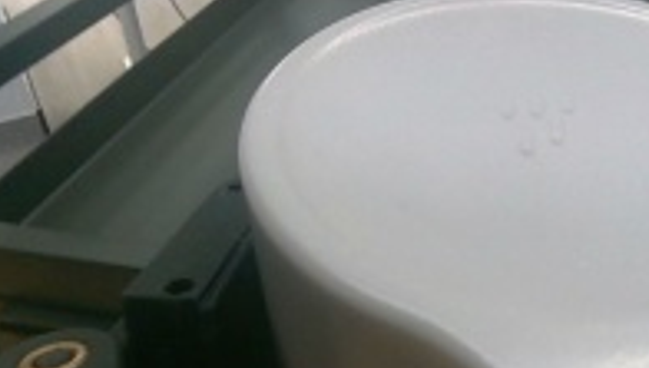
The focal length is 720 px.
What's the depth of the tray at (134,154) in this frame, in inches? Around 10.4 in.
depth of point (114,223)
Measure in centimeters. It's 23.5 cm away.
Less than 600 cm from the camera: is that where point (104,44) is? yes
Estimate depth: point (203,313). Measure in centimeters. It's about 7.2 cm away.
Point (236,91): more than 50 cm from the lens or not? no
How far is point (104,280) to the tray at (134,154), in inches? Around 3.2 in, point to point.
